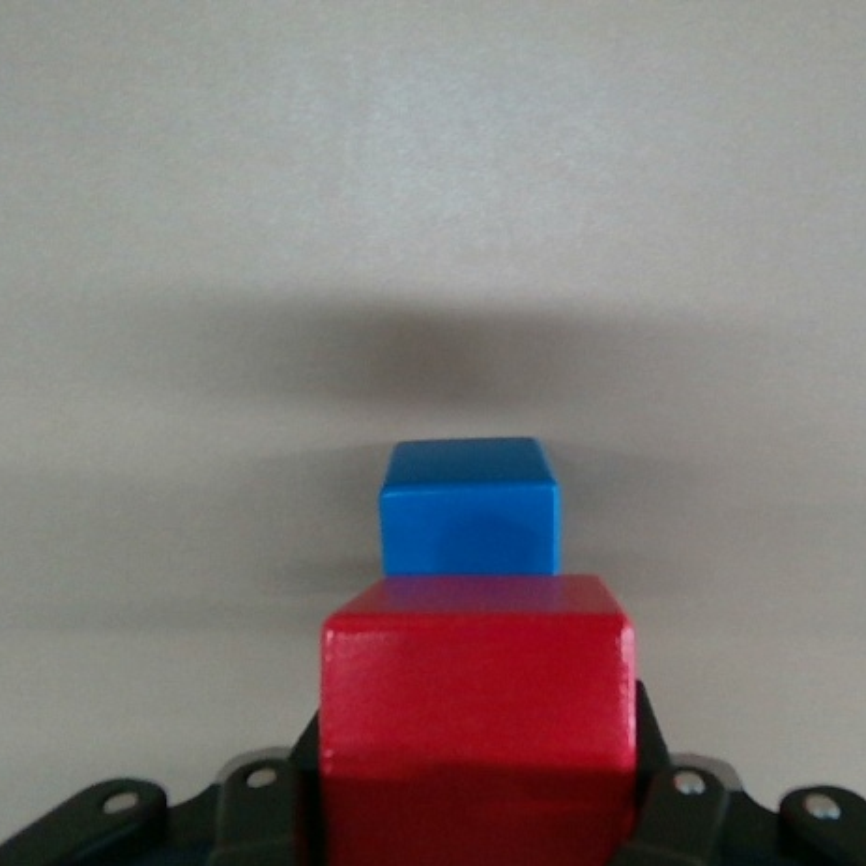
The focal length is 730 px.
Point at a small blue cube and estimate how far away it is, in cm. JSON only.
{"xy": [470, 505], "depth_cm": 20.1}
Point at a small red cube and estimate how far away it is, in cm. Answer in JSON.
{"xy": [477, 722], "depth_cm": 11.9}
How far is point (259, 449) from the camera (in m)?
0.236
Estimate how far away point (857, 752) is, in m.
0.299
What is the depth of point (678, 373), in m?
0.245
